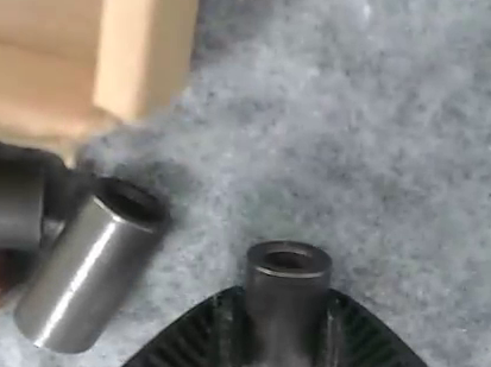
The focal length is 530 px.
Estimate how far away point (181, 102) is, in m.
0.111
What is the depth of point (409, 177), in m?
0.115
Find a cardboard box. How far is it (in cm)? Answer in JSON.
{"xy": [143, 37], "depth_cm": 6.3}
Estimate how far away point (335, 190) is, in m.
0.116
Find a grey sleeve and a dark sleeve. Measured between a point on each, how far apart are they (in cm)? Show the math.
Grey sleeve: pixel (89, 272), depth ≈ 10.4 cm
Dark sleeve: pixel (281, 320), depth ≈ 10.9 cm
Gap in the image plane ≈ 3.8 cm
Depth gap = 10.9 - 10.4 = 0.5 cm
Straight-line distance = √(gap in the image plane² + depth gap²) = √(3.8² + 0.5²) = 3.8 cm
